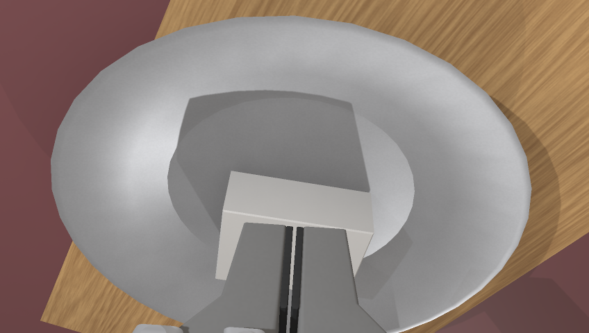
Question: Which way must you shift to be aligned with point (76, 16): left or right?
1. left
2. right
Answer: 1

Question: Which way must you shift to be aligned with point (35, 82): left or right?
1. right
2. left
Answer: 2

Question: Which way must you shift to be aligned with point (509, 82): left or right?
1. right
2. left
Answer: 1

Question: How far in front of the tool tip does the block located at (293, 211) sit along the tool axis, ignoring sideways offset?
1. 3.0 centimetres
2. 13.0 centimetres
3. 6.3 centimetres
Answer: 3

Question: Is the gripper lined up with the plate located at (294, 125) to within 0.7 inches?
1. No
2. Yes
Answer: 1

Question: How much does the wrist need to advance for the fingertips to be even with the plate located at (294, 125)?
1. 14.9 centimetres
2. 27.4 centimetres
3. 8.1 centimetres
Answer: 3

